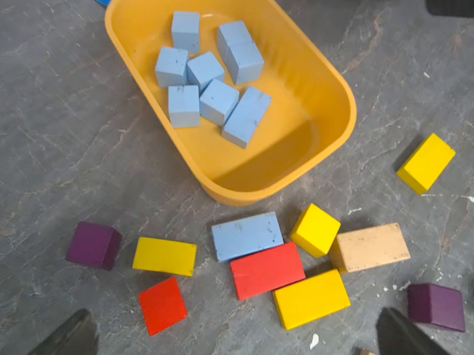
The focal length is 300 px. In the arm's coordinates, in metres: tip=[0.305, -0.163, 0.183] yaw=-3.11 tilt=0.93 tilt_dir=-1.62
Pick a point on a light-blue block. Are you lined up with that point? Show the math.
Light-blue block: at (245, 236)
Going straight down, the gripper lands at: (211, 306)
Error right in the picture ~ 0.028 m
Error up in the picture ~ 0.052 m
Picture right, in the arm's axes = (cos(yaw), sin(yaw)) = (cos(-3.11), sin(-3.11)) = (-1.000, -0.032)
Picture up, in the arm's axes = (-sin(yaw), cos(yaw)) = (0.032, -1.000)
Move = error right * picture right + error up * picture up = 0.028 * (-1.000, -0.032) + 0.052 * (0.032, -1.000) = (-0.026, -0.053) m
Target = tip + move = (0.305, -0.163) + (-0.026, -0.053) = (0.279, -0.216) m
Length of the move = sqrt((-0.026)**2 + (-0.053)**2) = 0.059 m
Lined up (within 0.02 m)? 0.059 >= 0.02, so no
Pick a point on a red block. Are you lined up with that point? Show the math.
Red block: at (269, 269)
Going straight down, the gripper lands at: (211, 306)
Error right in the picture ~ 0.048 m
Error up in the picture ~ 0.026 m
Picture right, in the arm's axes = (cos(yaw), sin(yaw)) = (cos(-3.11), sin(-3.11)) = (-1.000, -0.032)
Picture up, in the arm's axes = (-sin(yaw), cos(yaw)) = (0.032, -1.000)
Move = error right * picture right + error up * picture up = 0.048 * (-1.000, -0.032) + 0.026 * (0.032, -1.000) = (-0.047, -0.028) m
Target = tip + move = (0.305, -0.163) + (-0.047, -0.028) = (0.258, -0.191) m
Length of the move = sqrt((-0.047)**2 + (-0.028)**2) = 0.055 m
Lined up (within 0.02 m)? 0.055 >= 0.02, so no
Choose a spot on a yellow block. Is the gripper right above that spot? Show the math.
Yellow block: at (314, 297)
Going straight down, the gripper lands at: (211, 306)
Error right in the picture ~ 0.085 m
Error up in the picture ~ 0.005 m
Picture right, in the arm's axes = (cos(yaw), sin(yaw)) = (cos(-3.11), sin(-3.11)) = (-1.000, -0.032)
Picture up, in the arm's axes = (-sin(yaw), cos(yaw)) = (0.032, -1.000)
Move = error right * picture right + error up * picture up = 0.085 * (-1.000, -0.032) + 0.005 * (0.032, -1.000) = (-0.085, -0.008) m
Target = tip + move = (0.305, -0.163) + (-0.085, -0.008) = (0.220, -0.171) m
Length of the move = sqrt((-0.085)**2 + (-0.008)**2) = 0.085 m
Lined up (within 0.02 m)? 0.085 >= 0.02, so no
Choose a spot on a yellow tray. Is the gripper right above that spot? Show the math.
Yellow tray: at (308, 123)
Going straight down, the gripper lands at: (211, 306)
Error right in the picture ~ 0.100 m
Error up in the picture ~ 0.168 m
Picture right, in the arm's axes = (cos(yaw), sin(yaw)) = (cos(-3.11), sin(-3.11)) = (-1.000, -0.032)
Picture up, in the arm's axes = (-sin(yaw), cos(yaw)) = (0.032, -1.000)
Move = error right * picture right + error up * picture up = 0.100 * (-1.000, -0.032) + 0.168 * (0.032, -1.000) = (-0.095, -0.171) m
Target = tip + move = (0.305, -0.163) + (-0.095, -0.171) = (0.210, -0.334) m
Length of the move = sqrt((-0.095)**2 + (-0.171)**2) = 0.196 m
Lined up (within 0.02 m)? 0.196 >= 0.02, so no
